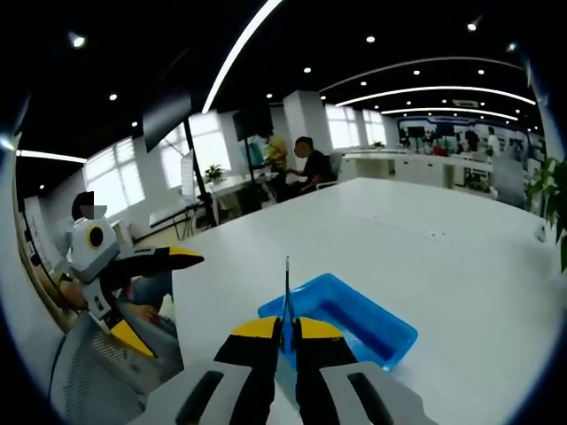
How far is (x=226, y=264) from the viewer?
0.462 metres

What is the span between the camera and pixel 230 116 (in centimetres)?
386.1

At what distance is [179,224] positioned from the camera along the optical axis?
365.9 cm

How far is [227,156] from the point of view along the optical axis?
4.065m

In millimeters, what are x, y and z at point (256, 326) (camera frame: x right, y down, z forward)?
(-16, 51, 87)

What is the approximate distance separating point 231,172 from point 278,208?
150.83 inches

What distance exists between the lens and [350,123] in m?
4.986

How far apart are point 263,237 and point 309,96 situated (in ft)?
13.637

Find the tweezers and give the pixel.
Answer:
(287, 289)

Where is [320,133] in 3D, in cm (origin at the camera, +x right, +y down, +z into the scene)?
(76.2, -212.4, 380.6)

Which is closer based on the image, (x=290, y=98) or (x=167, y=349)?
(x=167, y=349)

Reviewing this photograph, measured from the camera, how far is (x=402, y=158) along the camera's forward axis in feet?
7.086

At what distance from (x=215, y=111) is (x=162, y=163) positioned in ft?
5.776

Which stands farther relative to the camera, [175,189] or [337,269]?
[175,189]

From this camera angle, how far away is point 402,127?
4696 mm

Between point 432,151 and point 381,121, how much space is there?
8.533ft

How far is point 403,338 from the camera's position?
0.151 meters

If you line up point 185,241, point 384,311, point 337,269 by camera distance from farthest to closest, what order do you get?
point 185,241 > point 337,269 > point 384,311
